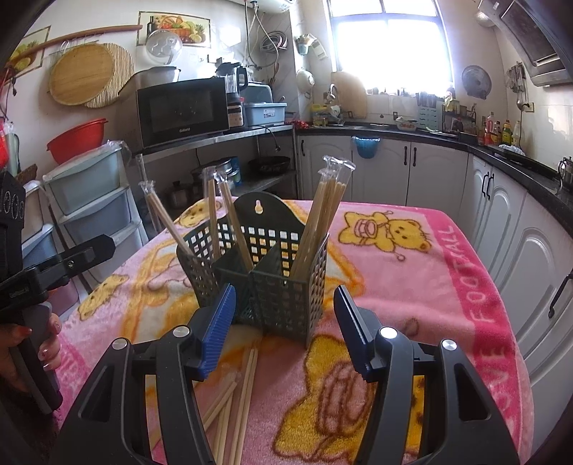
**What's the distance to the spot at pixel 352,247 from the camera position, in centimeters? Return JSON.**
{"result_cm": 42.2}

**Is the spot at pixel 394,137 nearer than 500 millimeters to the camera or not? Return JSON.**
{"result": false}

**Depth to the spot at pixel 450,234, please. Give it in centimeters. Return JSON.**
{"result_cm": 41.7}

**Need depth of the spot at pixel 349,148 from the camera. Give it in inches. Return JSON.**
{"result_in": 54.9}

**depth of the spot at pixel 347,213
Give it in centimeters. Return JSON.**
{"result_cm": 55.5}

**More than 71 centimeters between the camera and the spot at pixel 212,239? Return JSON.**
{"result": false}

